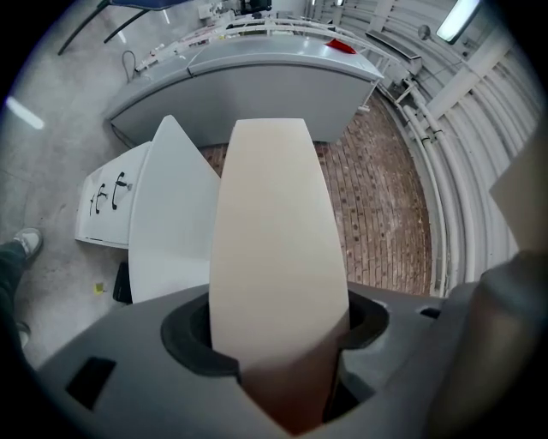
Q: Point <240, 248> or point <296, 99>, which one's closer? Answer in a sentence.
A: When point <296, 99> and point <240, 248> are compared by distance to the camera, the closer is point <240, 248>.
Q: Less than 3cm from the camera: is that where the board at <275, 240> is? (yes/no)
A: No.
